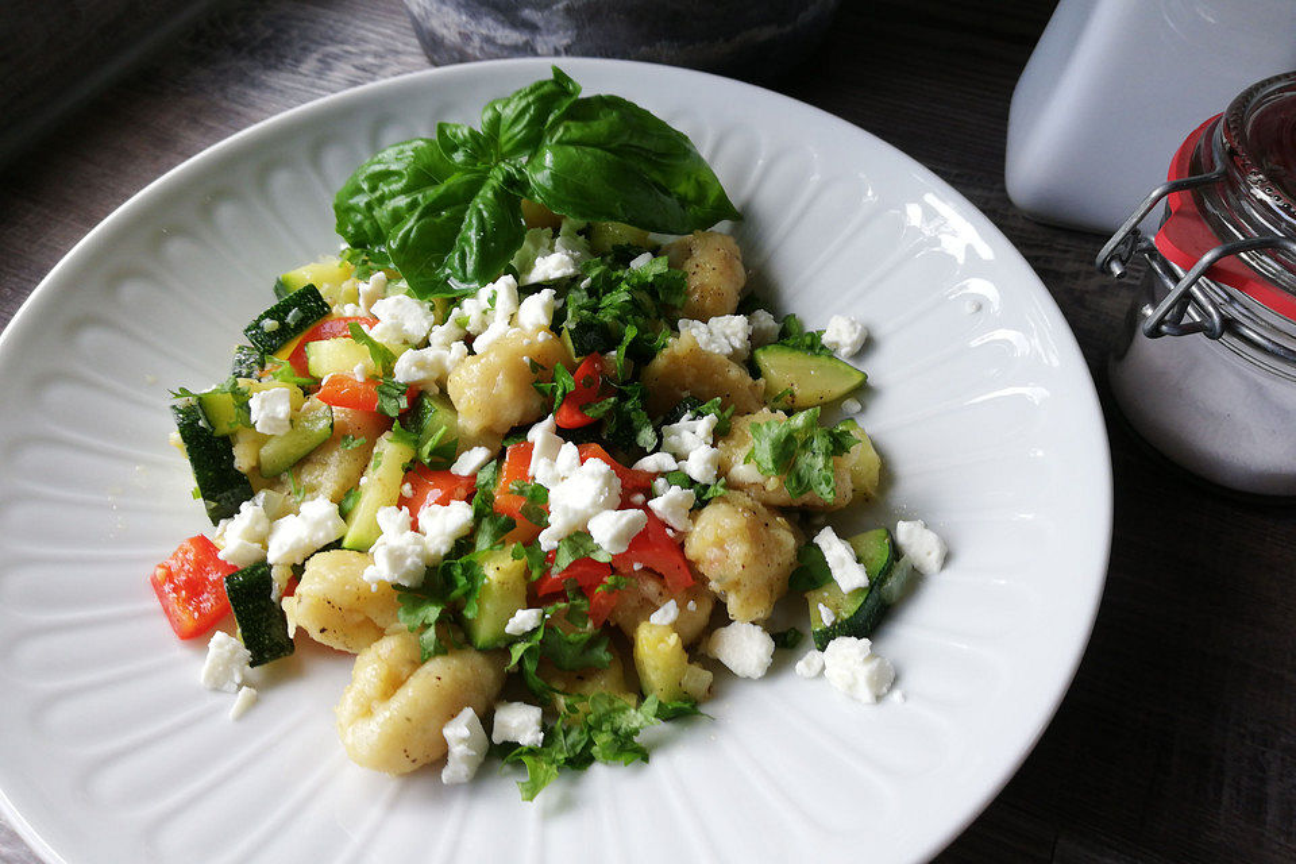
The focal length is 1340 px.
> The vegetable stir-fry seen at (531, 452) — how wide is it in reality? No need to be exact.
It measures about 0.16 metres.
> In this picture, how far from the camera is the diced zucchini seen at (377, 492)? No need to be exact.
Roughly 0.32 metres from the viewpoint.
> Next: overall length of the diced zucchini seen at (377, 492). No need to be exact.
around 0.03 metres
> Work out how long the basil sprig seen at (512, 164) is. No need to be exact.
I'd put the basil sprig seen at (512, 164) at 0.09 metres.
